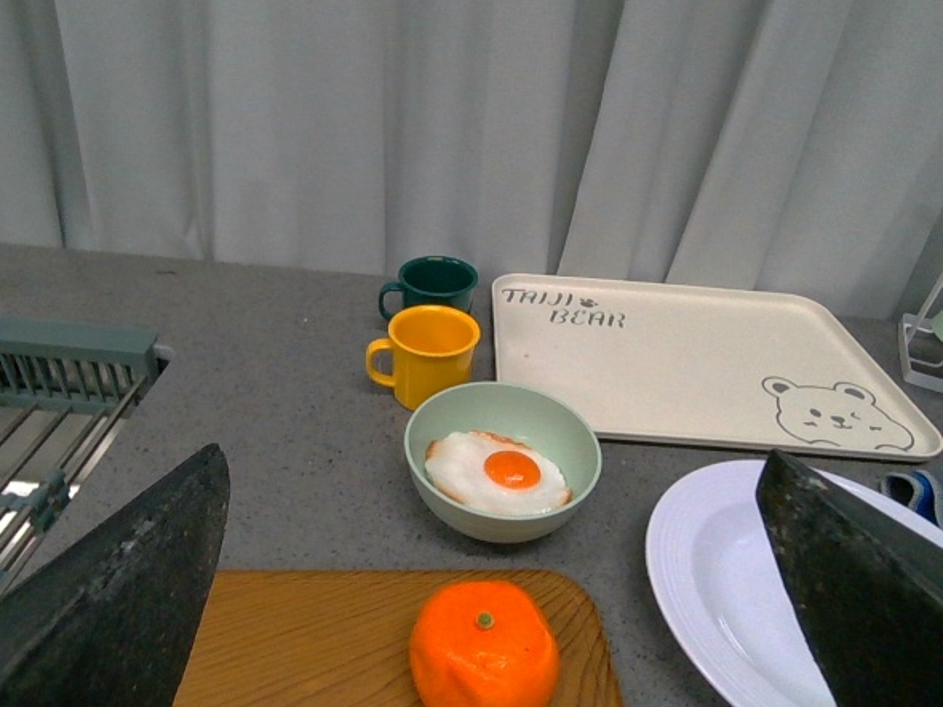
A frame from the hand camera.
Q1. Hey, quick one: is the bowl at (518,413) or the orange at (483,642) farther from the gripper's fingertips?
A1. bowl

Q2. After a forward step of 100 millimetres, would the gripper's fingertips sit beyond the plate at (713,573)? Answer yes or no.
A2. no

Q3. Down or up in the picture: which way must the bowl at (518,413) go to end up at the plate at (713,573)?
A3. down

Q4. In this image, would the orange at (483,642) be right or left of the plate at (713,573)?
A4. left

